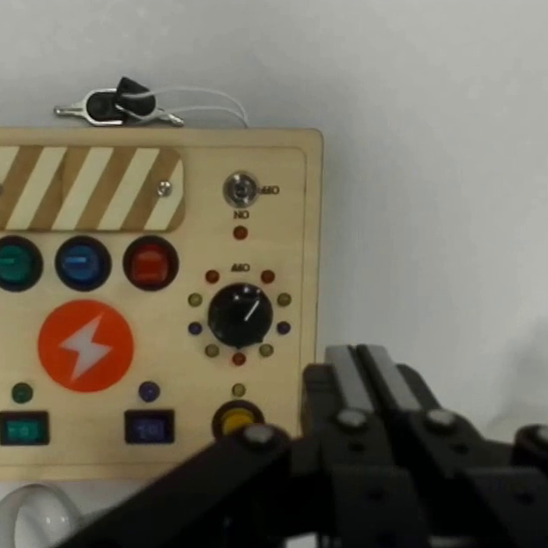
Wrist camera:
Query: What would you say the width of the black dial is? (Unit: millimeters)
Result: ~26 mm
